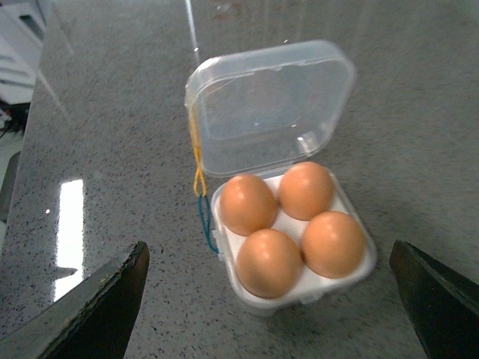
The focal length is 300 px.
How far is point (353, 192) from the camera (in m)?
0.27
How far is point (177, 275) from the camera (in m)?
0.23
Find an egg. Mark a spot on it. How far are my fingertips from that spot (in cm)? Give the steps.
Where the fingertips would meet: pixel (263, 250), depth ≈ 10.0 cm
Egg: pixel (270, 265), depth ≈ 17.8 cm
Forward = object depth − fingertip depth = 17.8 − 10.0 = 7.8 cm
Right of the fingertips ≈ 1.0 cm
Down from the fingertips ≈ 2.6 cm
Total distance = √(forward² + right² + down²) = √(7.8² + 1.0² + 2.6²) = 8.3 cm
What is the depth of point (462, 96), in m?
0.35
